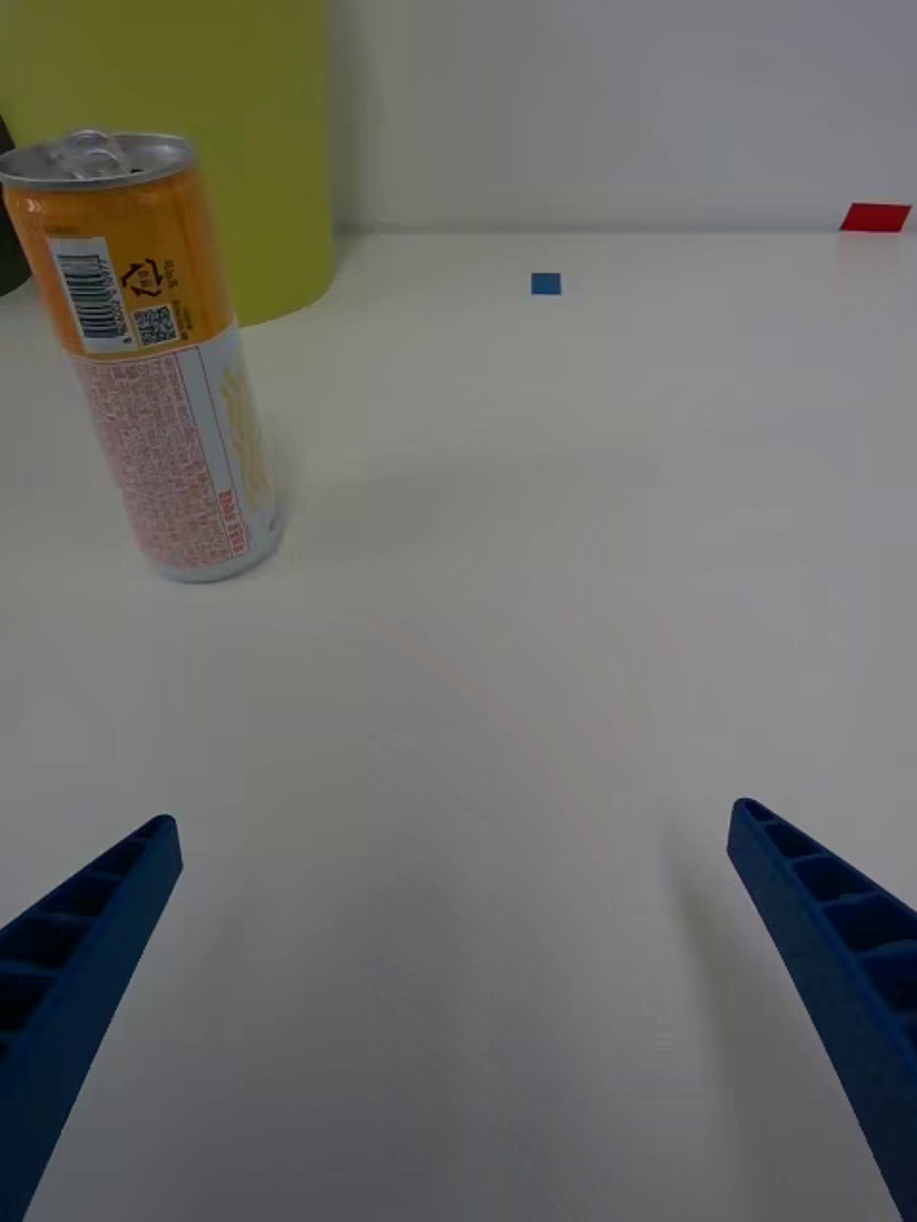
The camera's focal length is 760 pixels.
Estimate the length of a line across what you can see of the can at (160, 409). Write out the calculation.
Real size ~ 13.9 cm
Opposite edges: (89, 133), (204, 580)
Size in pixels = sqrt((204 - 89)**2 + (580 - 133)**2) = 462 px
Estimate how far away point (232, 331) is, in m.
0.228
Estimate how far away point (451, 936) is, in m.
0.180
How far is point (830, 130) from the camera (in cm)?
51.2
